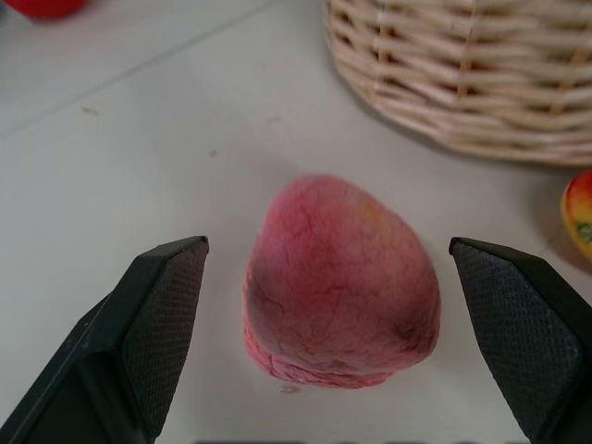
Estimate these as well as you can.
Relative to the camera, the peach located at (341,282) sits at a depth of 0.089 m.
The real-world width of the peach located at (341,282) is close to 0.053 m.
